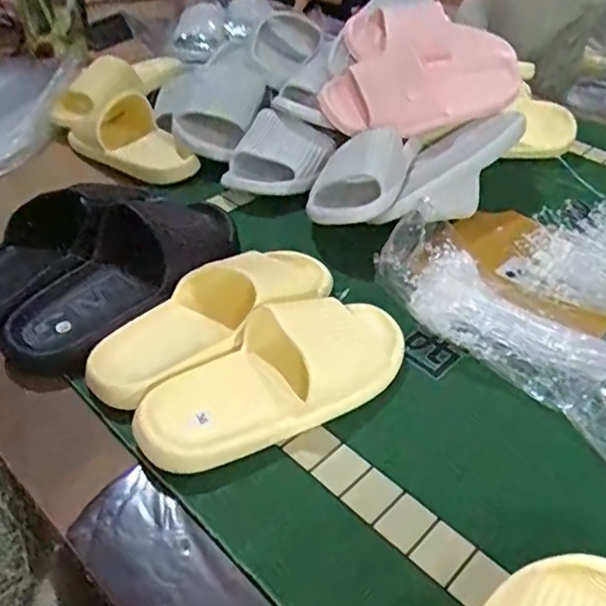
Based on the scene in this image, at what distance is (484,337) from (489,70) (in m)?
0.477

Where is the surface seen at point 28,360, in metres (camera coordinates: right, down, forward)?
(-0.241, 0.051, 0.529)

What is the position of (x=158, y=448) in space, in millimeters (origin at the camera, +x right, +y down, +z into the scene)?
(-106, 107, 443)

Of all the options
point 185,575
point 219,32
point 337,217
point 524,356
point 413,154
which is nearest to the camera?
point 185,575

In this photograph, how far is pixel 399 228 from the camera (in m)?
0.587

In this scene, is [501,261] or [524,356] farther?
[501,261]

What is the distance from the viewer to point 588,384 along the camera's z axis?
0.514m

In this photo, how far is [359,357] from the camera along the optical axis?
1.694 feet

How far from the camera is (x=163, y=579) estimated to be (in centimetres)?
39.4

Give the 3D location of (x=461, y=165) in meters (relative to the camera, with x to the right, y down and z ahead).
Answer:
(0.184, -0.160, 0.701)

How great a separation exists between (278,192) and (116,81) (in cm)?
49.5

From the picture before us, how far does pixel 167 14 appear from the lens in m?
1.475

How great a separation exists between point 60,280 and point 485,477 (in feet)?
1.434

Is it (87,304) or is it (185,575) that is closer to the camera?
(185,575)

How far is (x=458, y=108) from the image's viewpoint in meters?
0.803

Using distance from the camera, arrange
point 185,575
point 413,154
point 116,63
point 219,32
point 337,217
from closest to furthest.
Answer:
point 185,575
point 337,217
point 413,154
point 116,63
point 219,32

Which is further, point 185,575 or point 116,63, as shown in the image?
point 116,63

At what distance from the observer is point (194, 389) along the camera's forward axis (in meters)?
0.479

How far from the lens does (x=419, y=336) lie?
59.1 cm

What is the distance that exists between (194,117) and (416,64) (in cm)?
30.8

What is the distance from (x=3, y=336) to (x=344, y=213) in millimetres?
367

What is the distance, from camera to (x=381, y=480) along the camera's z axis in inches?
17.94

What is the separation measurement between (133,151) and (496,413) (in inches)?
26.35
